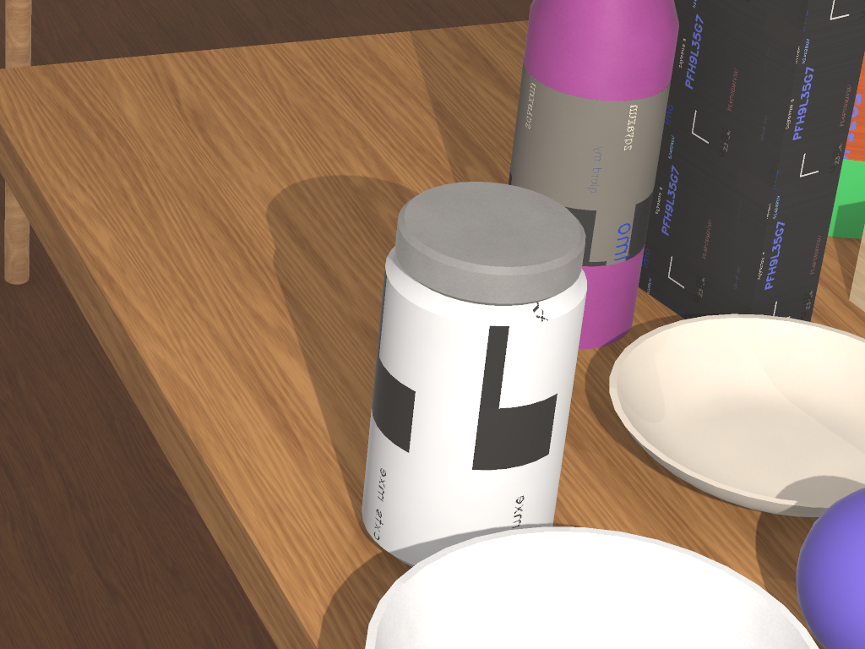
Prompt: what is distance of the bowl at column 749, row 408 to the camera
Tell me briefly.
Response: The range from the camera to the bowl at column 749, row 408 is 38.5 inches.

Prompt: what is distance of the jar at column 473, row 367 to the camera
Tell me briefly.
Response: The range from the camera to the jar at column 473, row 367 is 32.1 inches.

Prompt: what is distance of the spot at pixel column 220, row 123 to the camera
Tell me briefly.
Response: The range from the camera to the spot at pixel column 220, row 123 is 45.8 inches.

Prompt: what is distance of the spot at pixel column 688, row 563 to the camera
Tell me briefly.
Response: The range from the camera to the spot at pixel column 688, row 563 is 32.4 inches.

Prompt: what is distance of the spot at pixel column 113, row 301 to the camera
Tell me briefly.
Response: The range from the camera to the spot at pixel column 113, row 301 is 39.8 inches.

